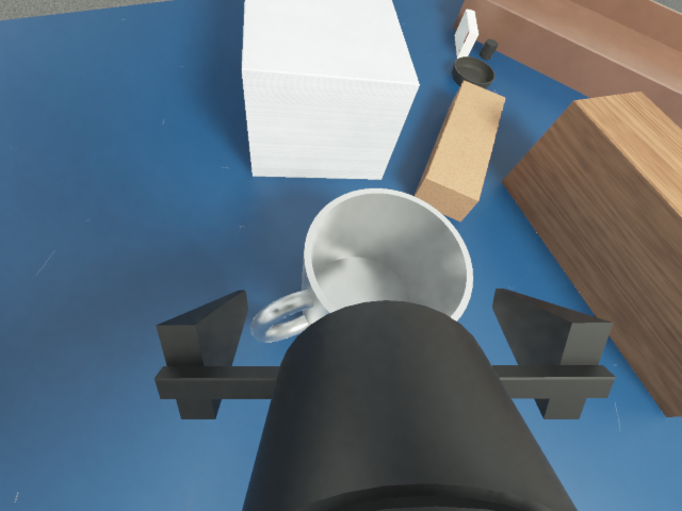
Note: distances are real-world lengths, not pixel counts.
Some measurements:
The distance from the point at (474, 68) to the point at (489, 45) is 38 mm.
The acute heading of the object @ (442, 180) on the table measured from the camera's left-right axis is 67°.
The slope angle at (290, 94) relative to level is 90°.
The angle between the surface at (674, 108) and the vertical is 0°.
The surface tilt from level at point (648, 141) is 0°.
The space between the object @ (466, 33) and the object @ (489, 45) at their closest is 21 mm.
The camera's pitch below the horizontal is 61°.
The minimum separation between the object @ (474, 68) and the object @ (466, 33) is 13 mm.
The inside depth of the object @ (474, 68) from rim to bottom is 11 mm.
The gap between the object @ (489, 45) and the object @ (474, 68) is 32 mm.
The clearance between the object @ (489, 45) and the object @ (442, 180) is 122 mm.
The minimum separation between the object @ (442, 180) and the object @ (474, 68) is 39 mm.
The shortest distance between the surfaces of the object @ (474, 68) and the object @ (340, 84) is 115 mm.
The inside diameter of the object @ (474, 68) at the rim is 48 mm.
